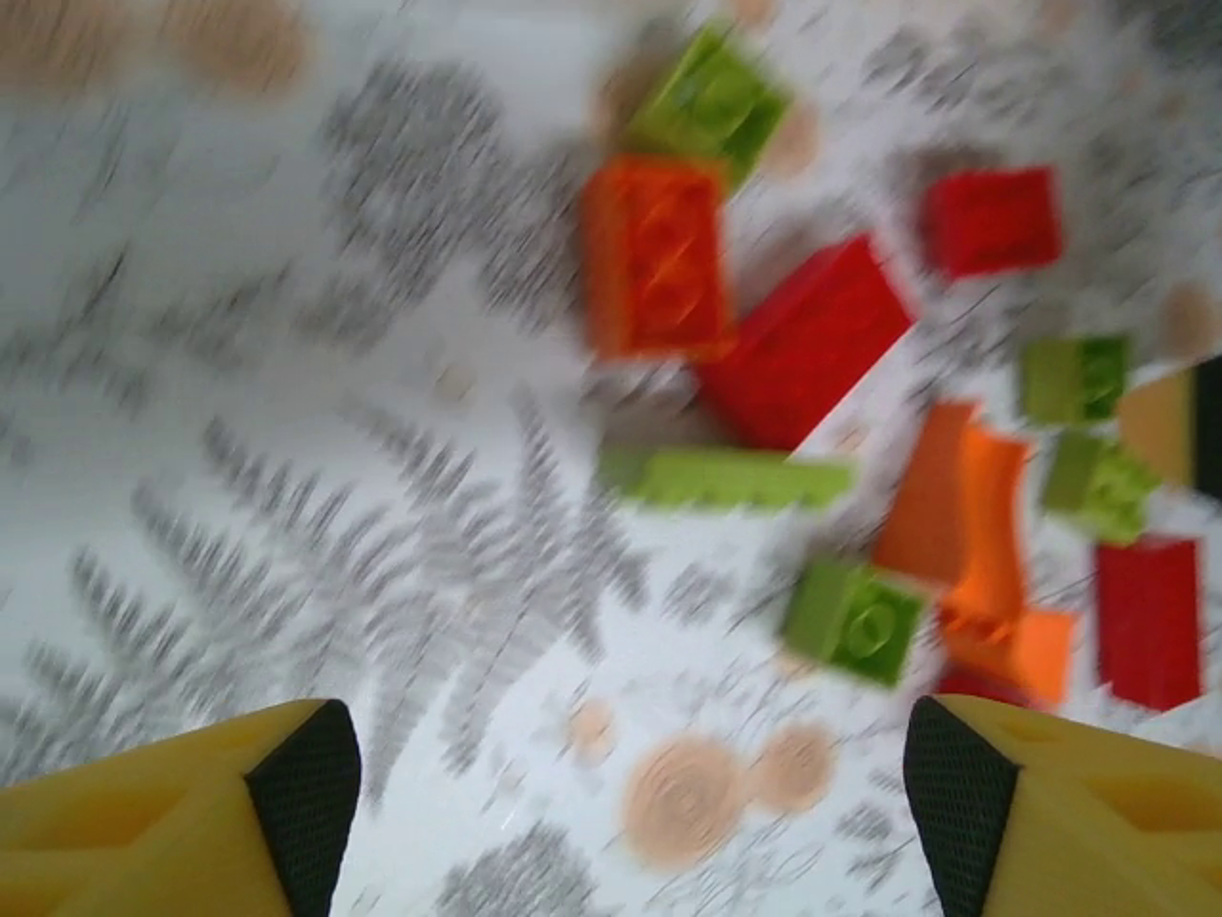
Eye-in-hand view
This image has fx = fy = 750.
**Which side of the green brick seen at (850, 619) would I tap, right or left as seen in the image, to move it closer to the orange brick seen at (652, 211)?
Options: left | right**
right

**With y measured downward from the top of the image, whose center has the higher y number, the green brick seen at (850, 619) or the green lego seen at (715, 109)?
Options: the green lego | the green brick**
the green brick

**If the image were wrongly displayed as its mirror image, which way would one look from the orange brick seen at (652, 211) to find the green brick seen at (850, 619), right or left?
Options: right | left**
left

